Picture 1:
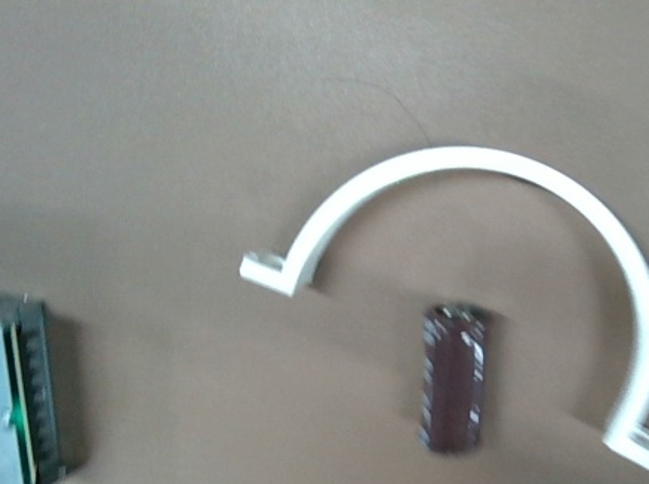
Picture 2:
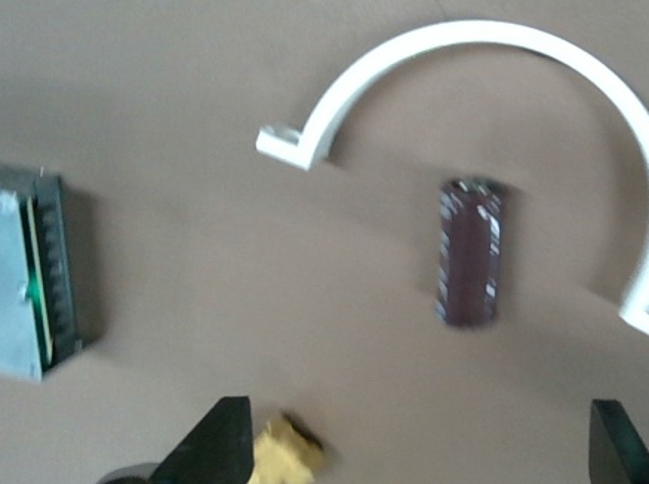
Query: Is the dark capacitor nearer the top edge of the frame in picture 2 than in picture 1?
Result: Yes.
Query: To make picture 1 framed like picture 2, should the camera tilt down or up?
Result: Down.
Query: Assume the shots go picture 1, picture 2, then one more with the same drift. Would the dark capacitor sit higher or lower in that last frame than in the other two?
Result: Higher.
